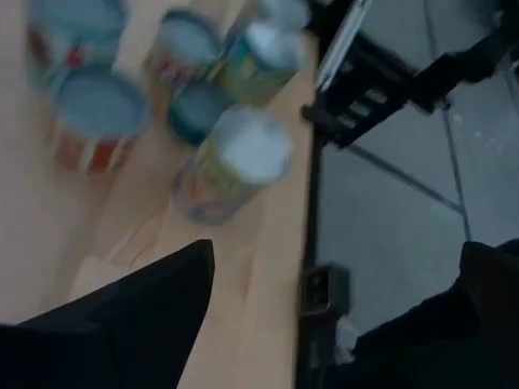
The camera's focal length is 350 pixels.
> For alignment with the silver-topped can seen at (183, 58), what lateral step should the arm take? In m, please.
0.131 meters to the left.
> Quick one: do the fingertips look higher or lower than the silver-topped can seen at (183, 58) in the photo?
The fingertips are lower in the photo.
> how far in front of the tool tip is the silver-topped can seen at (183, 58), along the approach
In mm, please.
Around 254 millimeters forward.
